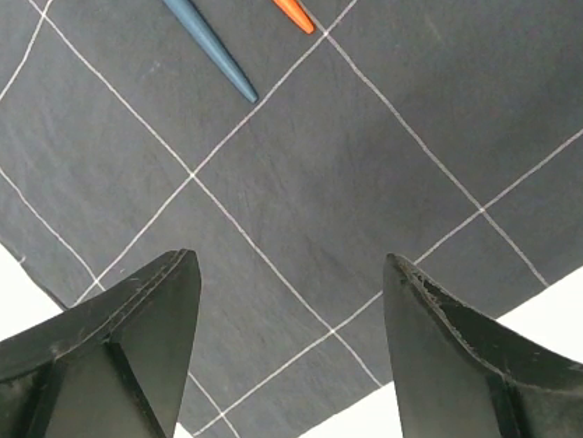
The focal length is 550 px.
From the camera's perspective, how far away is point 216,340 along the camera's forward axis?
27.9 centimetres

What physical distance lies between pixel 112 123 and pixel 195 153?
0.143 feet

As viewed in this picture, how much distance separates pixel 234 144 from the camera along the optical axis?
0.790 feet

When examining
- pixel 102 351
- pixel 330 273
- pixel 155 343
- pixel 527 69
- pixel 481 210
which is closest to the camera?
pixel 102 351

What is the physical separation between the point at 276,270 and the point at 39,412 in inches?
7.50

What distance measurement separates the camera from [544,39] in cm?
19.0

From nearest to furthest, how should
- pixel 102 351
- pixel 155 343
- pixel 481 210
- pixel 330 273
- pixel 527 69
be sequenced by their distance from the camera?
pixel 102 351 → pixel 155 343 → pixel 527 69 → pixel 481 210 → pixel 330 273

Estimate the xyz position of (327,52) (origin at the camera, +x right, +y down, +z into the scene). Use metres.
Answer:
(0.015, -0.067, 0.217)

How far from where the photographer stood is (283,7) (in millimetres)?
216

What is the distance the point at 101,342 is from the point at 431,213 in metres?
0.165

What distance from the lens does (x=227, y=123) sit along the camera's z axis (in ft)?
0.783

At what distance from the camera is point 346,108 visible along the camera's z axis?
221 mm

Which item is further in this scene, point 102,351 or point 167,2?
point 167,2

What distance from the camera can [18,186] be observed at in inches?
11.35

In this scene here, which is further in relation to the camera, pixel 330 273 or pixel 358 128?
pixel 330 273

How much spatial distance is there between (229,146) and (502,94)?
0.375 ft

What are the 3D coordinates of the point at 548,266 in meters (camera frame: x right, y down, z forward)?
(0.103, 0.019, 0.215)

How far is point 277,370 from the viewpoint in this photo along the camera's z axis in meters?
0.272

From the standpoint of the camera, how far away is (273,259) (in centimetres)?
25.3

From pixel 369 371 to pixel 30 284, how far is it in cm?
19.4

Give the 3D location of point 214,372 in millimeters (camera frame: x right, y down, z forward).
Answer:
(-40, 79, 286)

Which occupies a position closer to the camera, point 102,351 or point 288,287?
point 102,351
